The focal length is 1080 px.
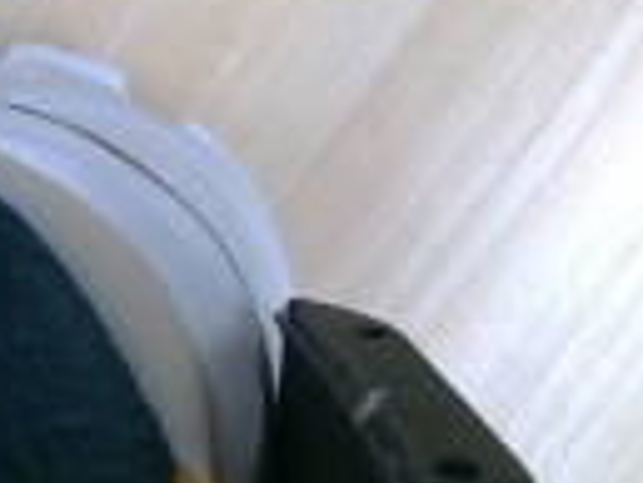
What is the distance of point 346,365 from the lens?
0.321 feet

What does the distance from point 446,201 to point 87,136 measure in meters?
0.058

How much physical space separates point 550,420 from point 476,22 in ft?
0.184

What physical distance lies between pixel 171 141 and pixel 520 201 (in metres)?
0.053

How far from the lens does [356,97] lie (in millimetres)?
149

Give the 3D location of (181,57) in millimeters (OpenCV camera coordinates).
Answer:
(-18, -24, 140)

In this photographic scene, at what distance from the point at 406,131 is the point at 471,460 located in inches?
2.92

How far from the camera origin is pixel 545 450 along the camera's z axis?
16.4 centimetres

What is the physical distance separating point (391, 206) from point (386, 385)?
5.9 cm

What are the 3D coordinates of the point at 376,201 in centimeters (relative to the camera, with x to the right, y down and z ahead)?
(0.6, -0.5, 15.1)

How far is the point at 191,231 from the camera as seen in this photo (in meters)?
0.116

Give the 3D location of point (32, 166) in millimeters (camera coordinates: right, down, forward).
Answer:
(-27, -7, 101)

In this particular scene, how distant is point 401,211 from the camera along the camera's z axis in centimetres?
15.2

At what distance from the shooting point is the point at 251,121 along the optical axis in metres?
0.144

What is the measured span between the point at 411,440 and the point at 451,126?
0.075 metres

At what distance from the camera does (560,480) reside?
0.543ft

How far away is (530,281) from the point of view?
0.160m

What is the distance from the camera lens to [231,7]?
0.142 m
